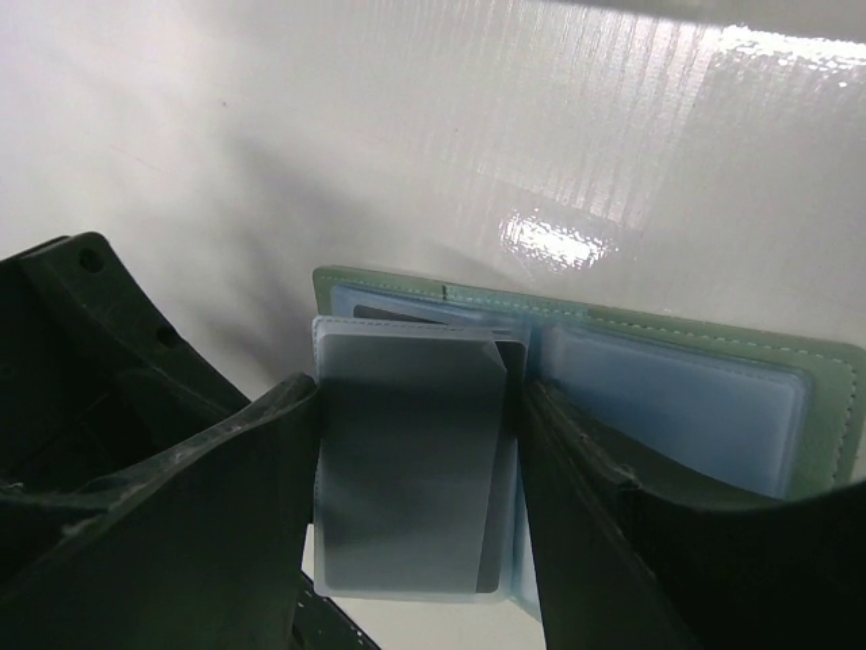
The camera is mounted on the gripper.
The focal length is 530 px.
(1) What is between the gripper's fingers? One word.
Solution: Card
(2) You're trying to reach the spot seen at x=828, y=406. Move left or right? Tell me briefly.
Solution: Going by the photo, right.
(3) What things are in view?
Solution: A dark card in a clear sleeve, a green-edged stitched holder with bluish clear pockets, dark gripper fingers and a glossy white surface.
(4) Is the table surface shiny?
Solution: Yes, the pale surface shows bright reflections of light.
